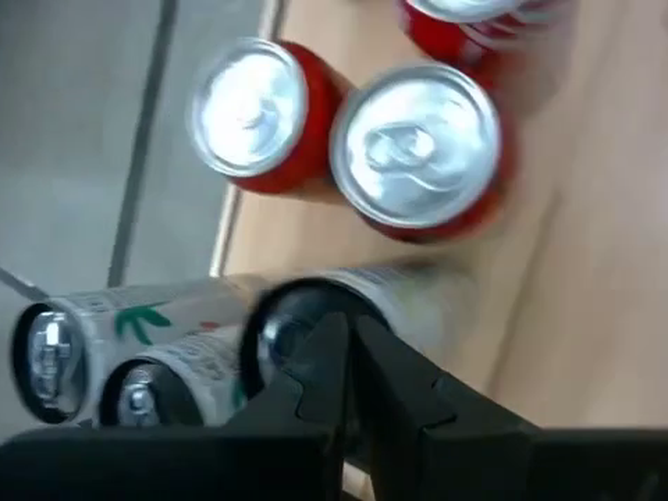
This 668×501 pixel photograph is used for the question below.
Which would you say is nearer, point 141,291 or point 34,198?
point 141,291

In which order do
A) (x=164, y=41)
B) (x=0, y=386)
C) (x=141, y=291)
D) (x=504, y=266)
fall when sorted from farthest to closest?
(x=0, y=386), (x=164, y=41), (x=504, y=266), (x=141, y=291)

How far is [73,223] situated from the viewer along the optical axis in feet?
5.63

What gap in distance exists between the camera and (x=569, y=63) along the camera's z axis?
0.787ft

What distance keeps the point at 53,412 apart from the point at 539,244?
27.8 centimetres

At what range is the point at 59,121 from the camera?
5.663ft

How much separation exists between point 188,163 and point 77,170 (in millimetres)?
566

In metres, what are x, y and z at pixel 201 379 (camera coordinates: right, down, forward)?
(-0.047, 0.045, 0.156)

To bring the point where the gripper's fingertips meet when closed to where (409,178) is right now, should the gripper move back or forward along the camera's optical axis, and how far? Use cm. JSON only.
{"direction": "forward", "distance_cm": 4.0}

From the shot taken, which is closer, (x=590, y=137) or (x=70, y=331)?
(x=70, y=331)

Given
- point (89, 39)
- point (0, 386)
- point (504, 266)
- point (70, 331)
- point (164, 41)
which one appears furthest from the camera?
point (0, 386)

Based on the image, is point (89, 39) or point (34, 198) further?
point (34, 198)

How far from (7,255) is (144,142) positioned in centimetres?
95.2

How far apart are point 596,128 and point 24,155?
216.4cm

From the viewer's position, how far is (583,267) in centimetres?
27.9

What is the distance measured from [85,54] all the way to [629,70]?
1887mm

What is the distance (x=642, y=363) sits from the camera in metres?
0.27

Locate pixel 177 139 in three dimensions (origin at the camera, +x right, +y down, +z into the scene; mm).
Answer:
(-524, -370, 1479)

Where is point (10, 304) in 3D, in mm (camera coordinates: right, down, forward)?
(-1447, 239, 1915)

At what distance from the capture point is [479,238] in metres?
0.26

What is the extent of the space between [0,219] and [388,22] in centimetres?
224.1

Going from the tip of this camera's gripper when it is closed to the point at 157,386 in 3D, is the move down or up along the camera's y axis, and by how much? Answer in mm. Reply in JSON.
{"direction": "down", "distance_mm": 29}

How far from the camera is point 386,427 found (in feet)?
0.25

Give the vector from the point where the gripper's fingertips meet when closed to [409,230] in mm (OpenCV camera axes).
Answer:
(21, -27, 42)

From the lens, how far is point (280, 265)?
31.4 centimetres

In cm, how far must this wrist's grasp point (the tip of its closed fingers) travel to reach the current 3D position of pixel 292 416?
5.1

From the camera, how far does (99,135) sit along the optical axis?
64.39 inches
